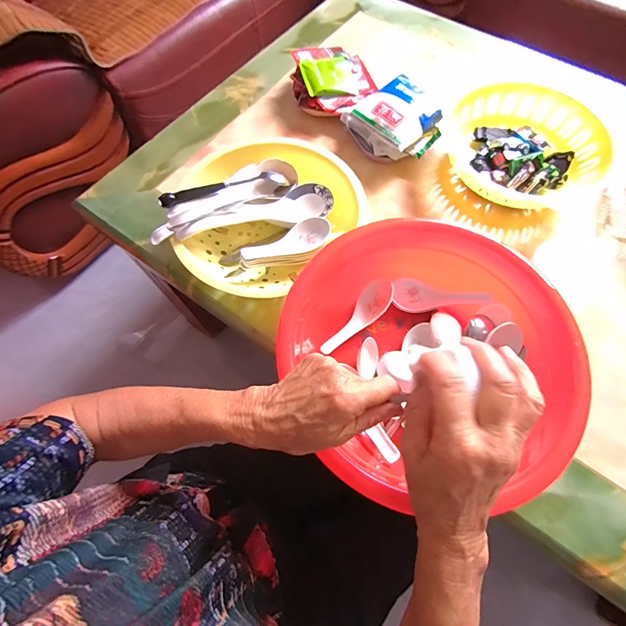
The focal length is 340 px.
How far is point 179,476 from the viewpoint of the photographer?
1.428 ft

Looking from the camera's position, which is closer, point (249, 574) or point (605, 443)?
point (249, 574)

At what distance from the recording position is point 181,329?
1.00 meters

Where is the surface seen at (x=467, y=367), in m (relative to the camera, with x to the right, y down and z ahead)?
(0.107, 0.038, 0.235)

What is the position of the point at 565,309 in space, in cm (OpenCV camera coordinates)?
(26.2, -0.4, 35.3)

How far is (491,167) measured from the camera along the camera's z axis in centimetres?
53.1

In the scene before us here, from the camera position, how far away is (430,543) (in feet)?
0.74

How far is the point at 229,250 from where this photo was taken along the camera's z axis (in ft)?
1.65

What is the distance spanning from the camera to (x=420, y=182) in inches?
21.40

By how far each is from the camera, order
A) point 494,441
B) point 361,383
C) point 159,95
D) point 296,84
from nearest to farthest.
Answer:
point 494,441, point 361,383, point 296,84, point 159,95

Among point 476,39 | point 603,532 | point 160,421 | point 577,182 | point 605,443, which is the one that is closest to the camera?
point 160,421

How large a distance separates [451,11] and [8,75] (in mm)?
1207

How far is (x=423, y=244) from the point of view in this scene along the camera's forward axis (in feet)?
1.36

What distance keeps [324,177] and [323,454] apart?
377 millimetres

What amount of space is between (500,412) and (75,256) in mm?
1122

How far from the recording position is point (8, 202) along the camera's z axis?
2.523 feet

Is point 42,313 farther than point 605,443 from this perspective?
Yes

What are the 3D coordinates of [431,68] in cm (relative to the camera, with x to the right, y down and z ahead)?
(24.5, -50.5, 70.3)

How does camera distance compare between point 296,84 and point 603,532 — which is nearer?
point 603,532

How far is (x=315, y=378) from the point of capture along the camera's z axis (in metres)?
0.27

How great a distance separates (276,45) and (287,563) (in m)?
0.91

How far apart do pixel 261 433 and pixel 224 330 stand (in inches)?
28.37

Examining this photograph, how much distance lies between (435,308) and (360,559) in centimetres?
32.7
